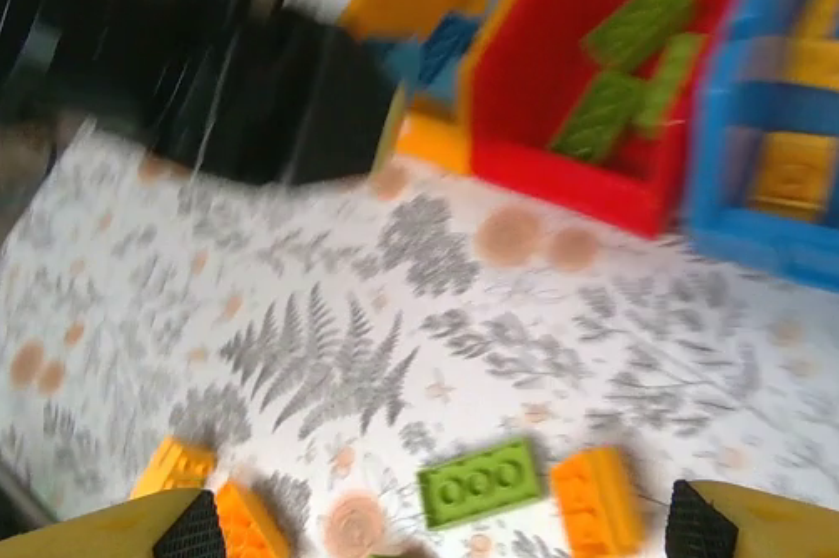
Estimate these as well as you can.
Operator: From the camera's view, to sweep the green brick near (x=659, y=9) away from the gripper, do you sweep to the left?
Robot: no
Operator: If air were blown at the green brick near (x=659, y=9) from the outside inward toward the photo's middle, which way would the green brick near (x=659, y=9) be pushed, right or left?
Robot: left
